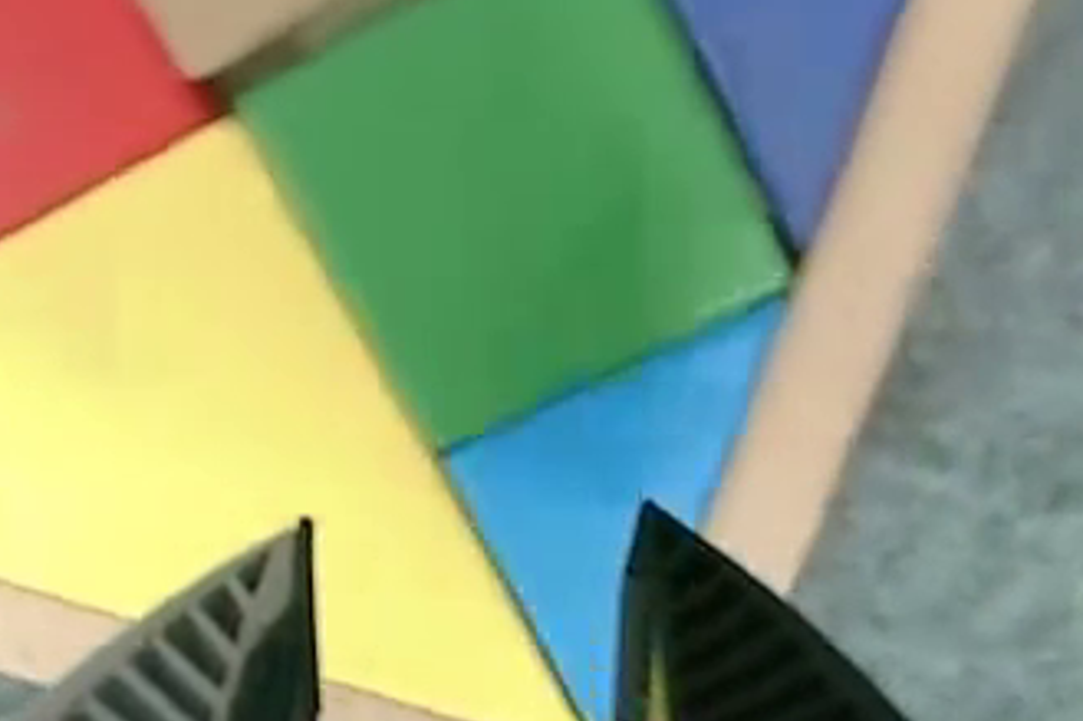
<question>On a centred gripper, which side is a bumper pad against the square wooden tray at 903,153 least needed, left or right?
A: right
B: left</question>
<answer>B</answer>
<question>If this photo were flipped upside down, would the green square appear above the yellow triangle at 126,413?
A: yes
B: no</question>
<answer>B</answer>
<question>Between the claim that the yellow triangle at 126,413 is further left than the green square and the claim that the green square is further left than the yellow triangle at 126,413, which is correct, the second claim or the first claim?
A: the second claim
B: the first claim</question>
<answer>B</answer>
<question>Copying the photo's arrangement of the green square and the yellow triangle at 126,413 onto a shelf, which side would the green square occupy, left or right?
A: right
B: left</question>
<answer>A</answer>
